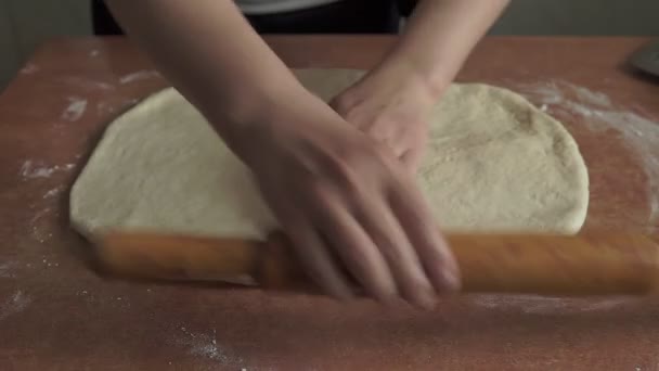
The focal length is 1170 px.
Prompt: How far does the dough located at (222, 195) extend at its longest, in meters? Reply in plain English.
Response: 0.400 m, roughly.

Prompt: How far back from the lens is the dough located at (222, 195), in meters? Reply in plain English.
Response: Depth: 0.898 m.

